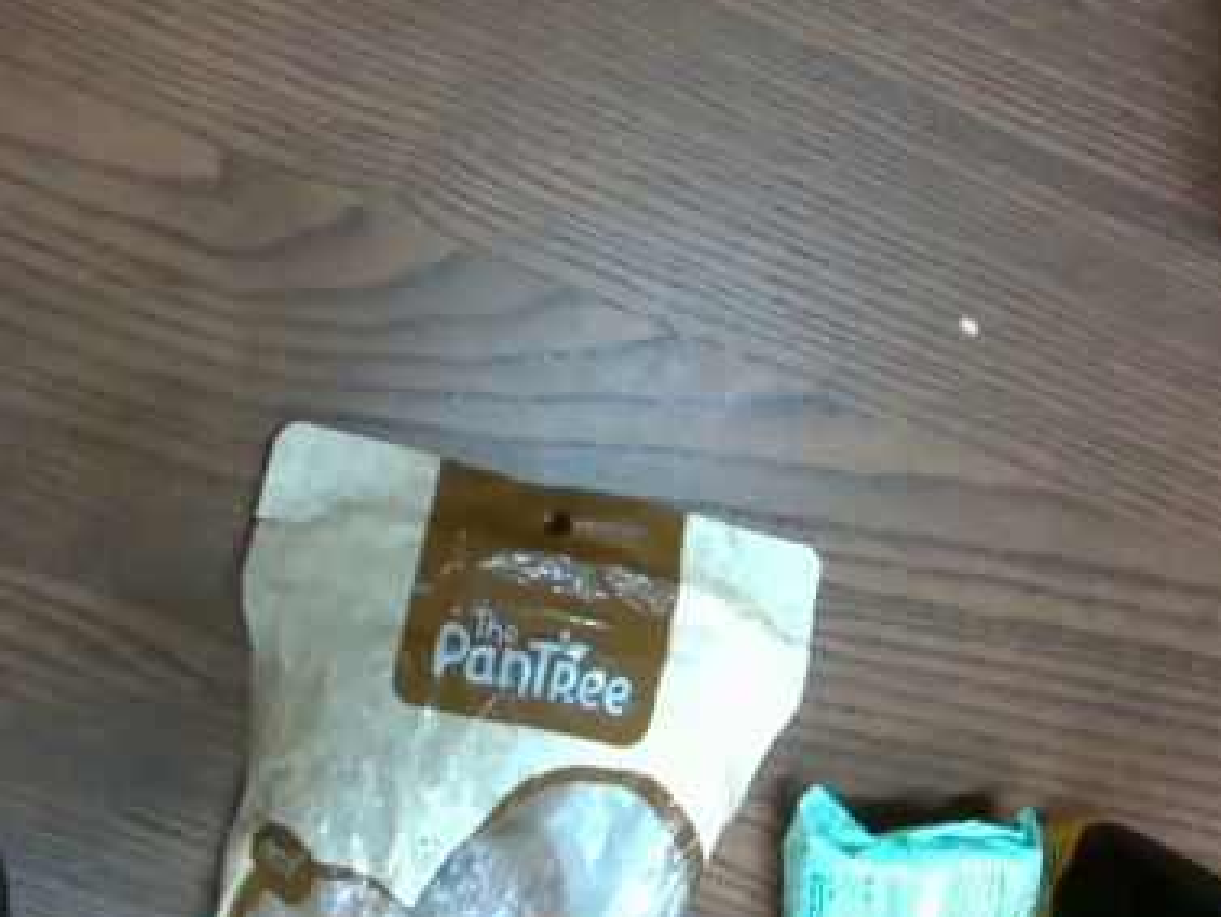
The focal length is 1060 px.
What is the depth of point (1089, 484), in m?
0.319
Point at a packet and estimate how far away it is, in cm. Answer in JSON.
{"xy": [914, 902], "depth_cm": 28.9}
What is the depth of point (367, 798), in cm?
26.3
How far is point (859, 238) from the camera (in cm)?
30.5
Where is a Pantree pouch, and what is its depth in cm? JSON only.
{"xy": [532, 643], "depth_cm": 27.0}
